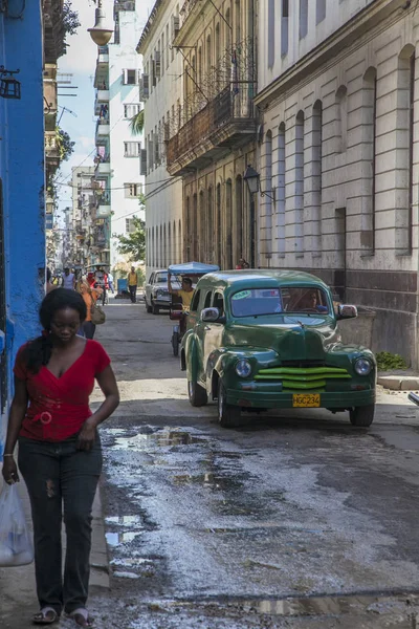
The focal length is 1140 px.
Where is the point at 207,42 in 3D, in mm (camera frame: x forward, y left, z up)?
(43031, 59, 10233)

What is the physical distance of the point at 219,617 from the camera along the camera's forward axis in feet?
18.5

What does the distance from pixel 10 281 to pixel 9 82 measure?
220 centimetres

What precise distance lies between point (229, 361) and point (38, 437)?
6838 mm

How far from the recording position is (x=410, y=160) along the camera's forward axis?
19609mm

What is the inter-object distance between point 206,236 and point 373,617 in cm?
3906

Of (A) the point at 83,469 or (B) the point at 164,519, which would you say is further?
(B) the point at 164,519

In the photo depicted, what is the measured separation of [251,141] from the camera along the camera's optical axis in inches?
1332

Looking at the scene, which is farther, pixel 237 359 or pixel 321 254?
pixel 321 254

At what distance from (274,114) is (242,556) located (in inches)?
981

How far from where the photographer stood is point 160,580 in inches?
249

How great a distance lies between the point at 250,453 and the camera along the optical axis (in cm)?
1061

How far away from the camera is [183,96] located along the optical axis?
1976 inches

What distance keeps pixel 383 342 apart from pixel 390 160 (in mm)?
3176

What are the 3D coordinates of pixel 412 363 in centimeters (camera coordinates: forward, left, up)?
(1825, -324, -78)

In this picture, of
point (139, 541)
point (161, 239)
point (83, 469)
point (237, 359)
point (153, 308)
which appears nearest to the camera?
point (83, 469)

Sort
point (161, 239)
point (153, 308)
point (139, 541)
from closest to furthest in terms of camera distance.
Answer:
point (139, 541)
point (153, 308)
point (161, 239)

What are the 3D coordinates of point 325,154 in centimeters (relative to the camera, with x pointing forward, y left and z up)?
(2494, -253, 349)

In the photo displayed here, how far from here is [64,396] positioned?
17.4 feet

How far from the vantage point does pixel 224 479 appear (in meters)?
9.28

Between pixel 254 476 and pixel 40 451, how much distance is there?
4295mm

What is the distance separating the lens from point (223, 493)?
343 inches

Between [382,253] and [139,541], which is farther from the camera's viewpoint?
[382,253]
